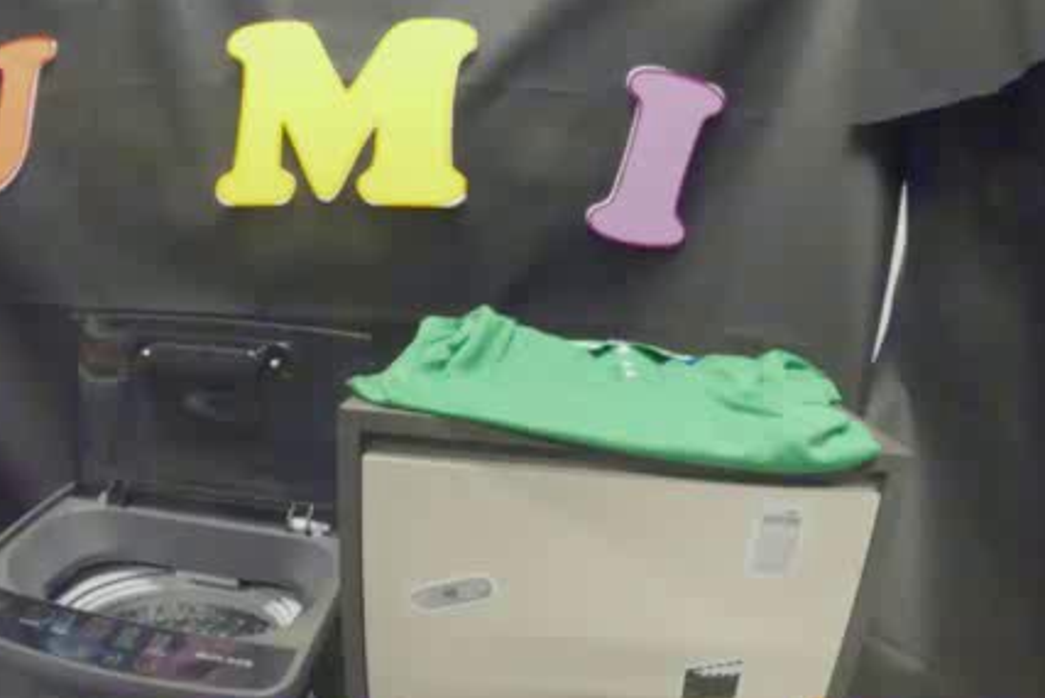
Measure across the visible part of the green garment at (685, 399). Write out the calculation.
Real span ≈ 32.4 cm
Edge pixels: (396, 357), (861, 425)
Span in pixels = √((861 − 396)² + (425 − 357)²) = 470 px
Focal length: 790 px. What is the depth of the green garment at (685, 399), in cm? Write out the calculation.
Distance = focal length × real span ÷ span in pixels = 790 × 32.4 ÷ 470 = 54.5 cm
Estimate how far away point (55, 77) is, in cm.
85.2
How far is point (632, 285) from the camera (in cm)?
108.9
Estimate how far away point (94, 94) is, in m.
0.876
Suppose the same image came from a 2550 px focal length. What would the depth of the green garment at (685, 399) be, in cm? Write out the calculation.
Distance = focal length × real span ÷ span in pixels = 2550 × 32.4 ÷ 470 = 175.8 cm
